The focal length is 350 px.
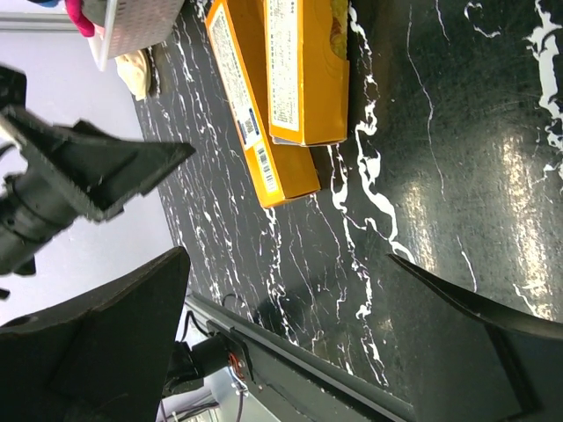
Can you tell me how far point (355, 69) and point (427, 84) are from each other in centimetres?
5.9

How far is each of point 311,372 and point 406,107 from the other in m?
0.346

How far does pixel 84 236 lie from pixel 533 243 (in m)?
0.888

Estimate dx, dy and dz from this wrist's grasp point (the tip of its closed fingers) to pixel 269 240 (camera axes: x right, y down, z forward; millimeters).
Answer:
(-17, 12, 268)

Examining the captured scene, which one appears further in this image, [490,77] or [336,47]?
[336,47]

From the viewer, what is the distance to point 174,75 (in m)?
0.542

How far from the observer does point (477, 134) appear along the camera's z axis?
18.3cm

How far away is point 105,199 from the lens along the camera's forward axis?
271mm

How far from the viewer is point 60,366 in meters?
0.067

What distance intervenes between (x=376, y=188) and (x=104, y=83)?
2.775ft

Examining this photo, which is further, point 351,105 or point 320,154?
point 320,154

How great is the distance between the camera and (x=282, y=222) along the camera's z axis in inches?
15.01

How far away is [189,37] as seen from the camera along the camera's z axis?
1.506 feet

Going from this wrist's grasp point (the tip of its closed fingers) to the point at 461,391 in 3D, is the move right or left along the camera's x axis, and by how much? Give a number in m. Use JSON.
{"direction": "right", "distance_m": 0.043}

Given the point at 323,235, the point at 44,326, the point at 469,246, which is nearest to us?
the point at 44,326

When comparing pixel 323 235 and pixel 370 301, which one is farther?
pixel 323 235

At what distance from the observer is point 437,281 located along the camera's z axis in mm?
105

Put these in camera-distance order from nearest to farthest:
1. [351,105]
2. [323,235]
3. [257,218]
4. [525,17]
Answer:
1. [525,17]
2. [351,105]
3. [323,235]
4. [257,218]

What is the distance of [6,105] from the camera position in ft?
0.946

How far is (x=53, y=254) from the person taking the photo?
2.584ft

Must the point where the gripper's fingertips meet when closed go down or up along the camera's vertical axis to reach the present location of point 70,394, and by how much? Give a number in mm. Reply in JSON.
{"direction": "down", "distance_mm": 18}

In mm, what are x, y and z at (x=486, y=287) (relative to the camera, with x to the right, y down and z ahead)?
(119, 43, 201)

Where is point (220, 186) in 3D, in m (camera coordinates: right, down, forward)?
(-0.094, -0.041, 0.504)

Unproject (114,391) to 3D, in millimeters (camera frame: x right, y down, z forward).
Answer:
(-44, 45, 87)

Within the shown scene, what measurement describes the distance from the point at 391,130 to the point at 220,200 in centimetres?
33.8

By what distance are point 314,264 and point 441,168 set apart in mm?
176

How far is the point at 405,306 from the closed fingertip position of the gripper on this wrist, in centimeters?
5.5
